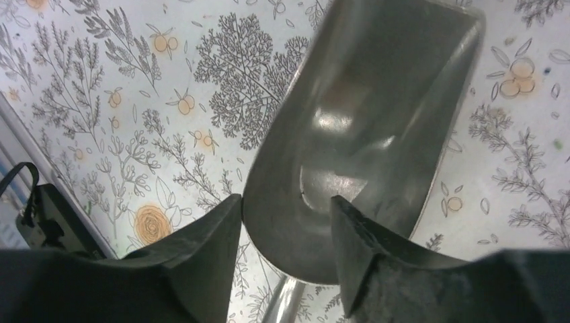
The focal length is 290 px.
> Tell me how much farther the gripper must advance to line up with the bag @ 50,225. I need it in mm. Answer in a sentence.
Along the tool axis, the bag @ 50,225 sits beyond the tool tip by 47 millimeters.
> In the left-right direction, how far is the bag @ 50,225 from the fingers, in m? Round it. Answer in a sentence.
Centering the tool tip on the bag @ 50,225 calls for a sideways translation of 0.22 meters to the left.
